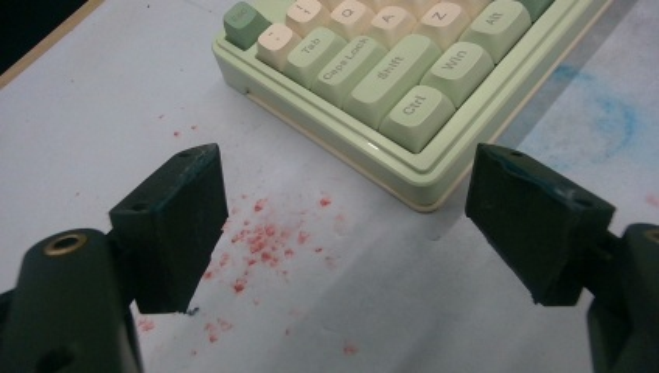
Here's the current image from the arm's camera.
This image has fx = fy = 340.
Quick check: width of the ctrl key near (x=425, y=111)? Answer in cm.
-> 2.2 cm
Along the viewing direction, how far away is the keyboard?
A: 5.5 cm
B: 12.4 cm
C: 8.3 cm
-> B
